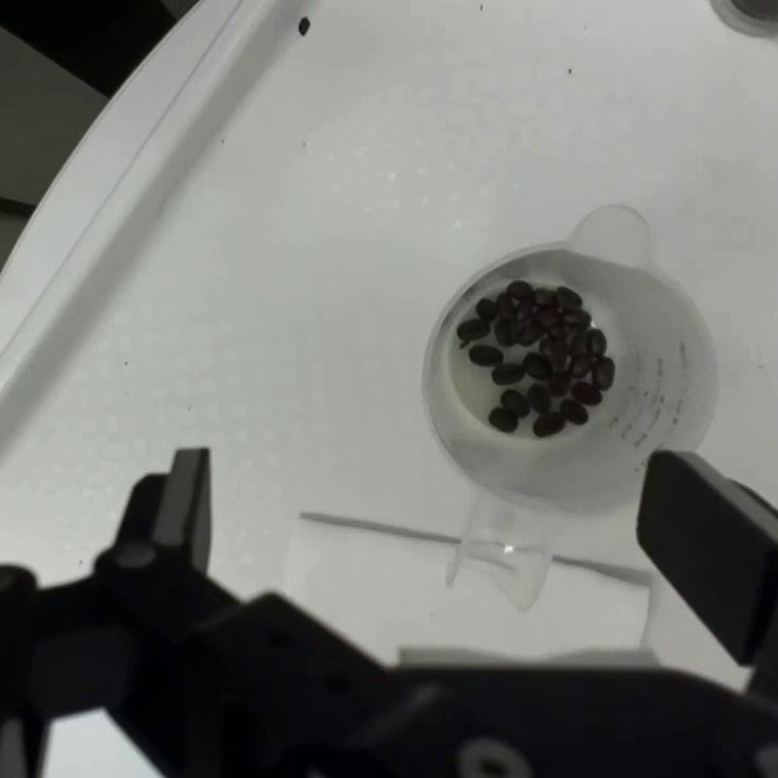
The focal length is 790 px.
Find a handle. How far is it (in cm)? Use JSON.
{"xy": [611, 236], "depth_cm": 31.7}
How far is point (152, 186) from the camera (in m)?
0.331
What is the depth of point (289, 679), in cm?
8.6
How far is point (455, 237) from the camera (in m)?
0.328
